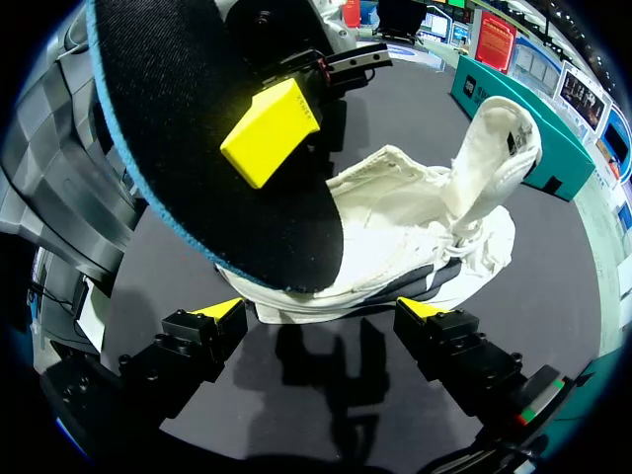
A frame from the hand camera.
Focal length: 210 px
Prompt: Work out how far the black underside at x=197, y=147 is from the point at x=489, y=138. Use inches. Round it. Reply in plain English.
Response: In the real scene, the black underside at x=197, y=147 and the point at x=489, y=138 are separated by 6 inches, point to point.

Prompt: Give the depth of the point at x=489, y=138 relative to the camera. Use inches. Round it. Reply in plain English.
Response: The distance between the lens and the point at x=489, y=138 is 3 inches.

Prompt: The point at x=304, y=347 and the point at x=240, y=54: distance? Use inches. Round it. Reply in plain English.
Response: The point at x=304, y=347 and the point at x=240, y=54 are 8 inches apart.

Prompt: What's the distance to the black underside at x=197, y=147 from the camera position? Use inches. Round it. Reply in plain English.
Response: The distance from the camera to the black underside at x=197, y=147 is 2 inches.

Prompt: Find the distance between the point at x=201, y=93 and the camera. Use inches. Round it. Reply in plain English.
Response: The depth of the point at x=201, y=93 is 2 inches.

